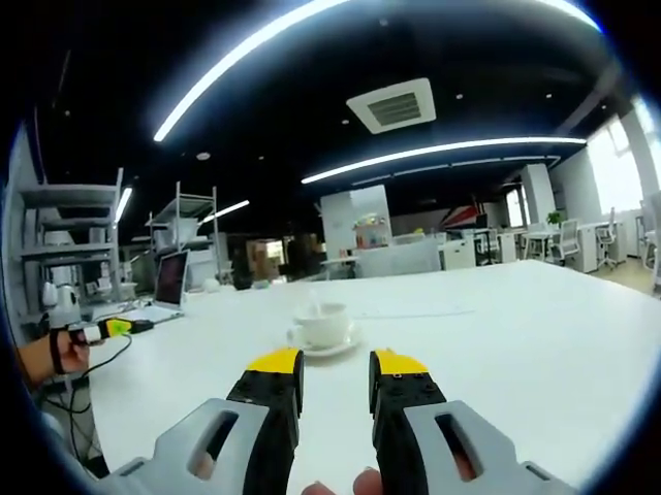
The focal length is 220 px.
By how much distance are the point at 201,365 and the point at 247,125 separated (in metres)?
2.819

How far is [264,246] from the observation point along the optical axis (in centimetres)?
505.1

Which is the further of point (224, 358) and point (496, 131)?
point (496, 131)

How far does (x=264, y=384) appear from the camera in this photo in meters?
0.071

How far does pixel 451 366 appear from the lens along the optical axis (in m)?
0.229

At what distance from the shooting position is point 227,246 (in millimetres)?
4949

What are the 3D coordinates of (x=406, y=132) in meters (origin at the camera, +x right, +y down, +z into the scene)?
(1.072, -1.775, 2.851)

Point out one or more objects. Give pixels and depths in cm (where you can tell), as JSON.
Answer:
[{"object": "cup", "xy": [321, 323], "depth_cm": 32.6}, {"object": "laptop", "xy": [168, 284], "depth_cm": 72.1}, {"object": "table", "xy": [537, 330]}]

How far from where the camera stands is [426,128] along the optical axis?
2702 millimetres

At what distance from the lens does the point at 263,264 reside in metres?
5.019

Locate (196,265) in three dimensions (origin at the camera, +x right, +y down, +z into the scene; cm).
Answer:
(-169.3, 19.9, 227.3)

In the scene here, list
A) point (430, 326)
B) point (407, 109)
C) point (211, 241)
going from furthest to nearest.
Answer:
point (211, 241) > point (407, 109) > point (430, 326)

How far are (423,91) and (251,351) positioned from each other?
99.88 inches

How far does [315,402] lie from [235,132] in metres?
3.066

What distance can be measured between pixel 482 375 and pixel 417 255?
97.6cm

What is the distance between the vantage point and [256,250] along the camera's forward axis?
5012mm

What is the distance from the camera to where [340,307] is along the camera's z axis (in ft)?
1.255

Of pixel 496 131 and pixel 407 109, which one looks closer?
pixel 407 109
